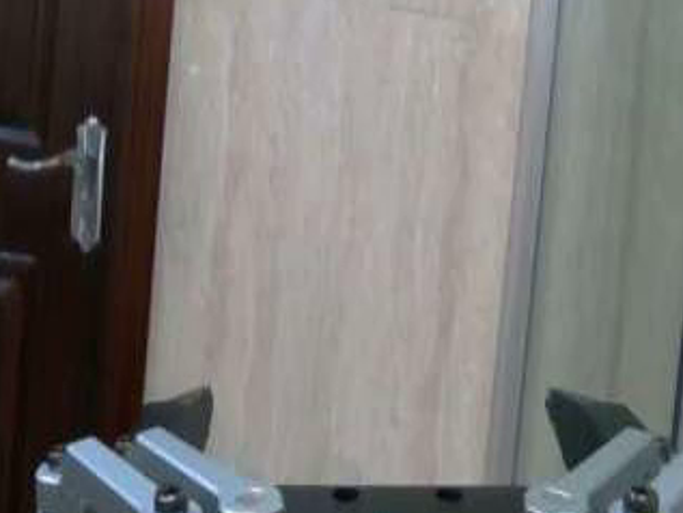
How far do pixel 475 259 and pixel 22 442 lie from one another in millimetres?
695

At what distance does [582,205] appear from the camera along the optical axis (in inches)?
39.53

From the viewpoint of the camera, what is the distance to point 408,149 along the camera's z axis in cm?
98.1

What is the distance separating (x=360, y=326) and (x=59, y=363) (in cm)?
44.9

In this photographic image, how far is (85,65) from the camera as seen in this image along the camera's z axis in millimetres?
1005

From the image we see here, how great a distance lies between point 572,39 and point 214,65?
0.503 metres

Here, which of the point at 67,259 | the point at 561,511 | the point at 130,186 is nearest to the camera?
the point at 561,511

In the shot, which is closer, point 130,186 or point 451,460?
point 130,186

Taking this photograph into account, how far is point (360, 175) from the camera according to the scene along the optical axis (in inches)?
38.43

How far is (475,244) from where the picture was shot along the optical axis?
100.7 centimetres

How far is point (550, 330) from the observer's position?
100.6cm

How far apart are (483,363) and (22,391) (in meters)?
0.677

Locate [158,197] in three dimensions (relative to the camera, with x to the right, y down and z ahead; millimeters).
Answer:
(-247, -62, 942)

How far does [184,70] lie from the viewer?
0.932 metres

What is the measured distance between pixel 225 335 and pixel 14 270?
32.8 centimetres

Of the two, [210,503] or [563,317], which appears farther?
[563,317]

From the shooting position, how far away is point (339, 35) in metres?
0.955

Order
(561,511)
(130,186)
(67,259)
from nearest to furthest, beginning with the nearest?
(561,511)
(130,186)
(67,259)

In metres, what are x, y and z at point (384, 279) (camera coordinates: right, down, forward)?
(0.062, 0.021, 0.995)

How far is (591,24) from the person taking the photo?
0.979 m

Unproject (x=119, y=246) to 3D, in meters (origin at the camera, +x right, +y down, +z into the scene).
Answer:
(-0.293, -0.012, 0.926)

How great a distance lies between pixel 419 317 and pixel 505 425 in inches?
6.56

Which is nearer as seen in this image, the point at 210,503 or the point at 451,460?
the point at 210,503
